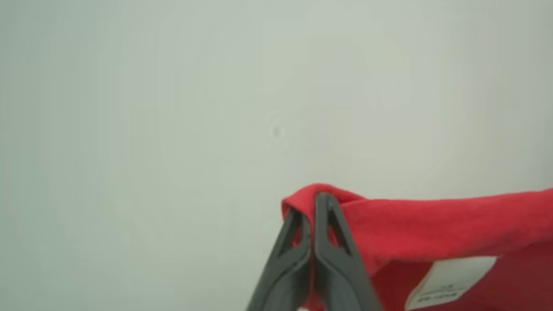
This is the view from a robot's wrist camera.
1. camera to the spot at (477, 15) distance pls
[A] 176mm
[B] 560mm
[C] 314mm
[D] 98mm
[B]
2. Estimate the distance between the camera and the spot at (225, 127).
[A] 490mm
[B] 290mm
[A]
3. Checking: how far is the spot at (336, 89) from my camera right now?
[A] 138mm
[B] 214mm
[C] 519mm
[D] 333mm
[C]
